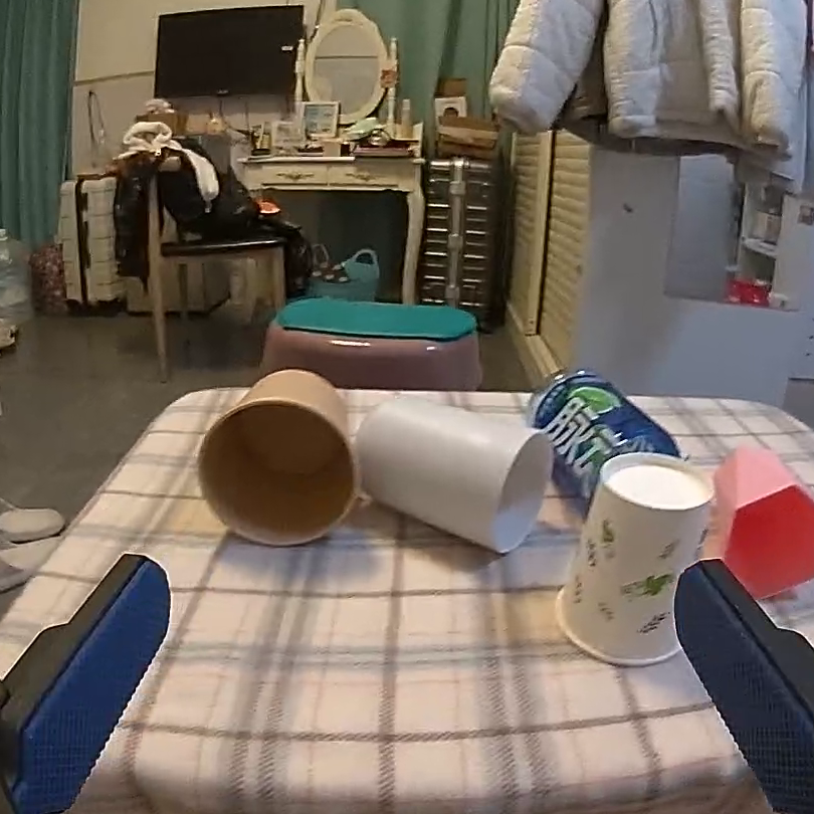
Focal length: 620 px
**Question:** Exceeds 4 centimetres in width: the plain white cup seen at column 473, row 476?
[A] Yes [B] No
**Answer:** A

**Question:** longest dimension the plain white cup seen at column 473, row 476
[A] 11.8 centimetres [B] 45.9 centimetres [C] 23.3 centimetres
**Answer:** A

